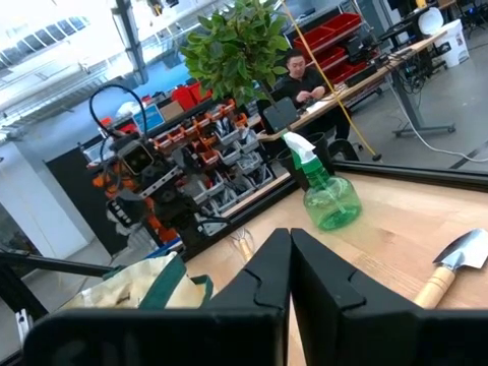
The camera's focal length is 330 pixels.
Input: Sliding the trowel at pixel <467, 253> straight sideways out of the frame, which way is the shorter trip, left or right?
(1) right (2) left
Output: (1)
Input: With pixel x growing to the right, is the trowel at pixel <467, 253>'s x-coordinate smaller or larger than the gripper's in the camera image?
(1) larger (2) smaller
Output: (1)
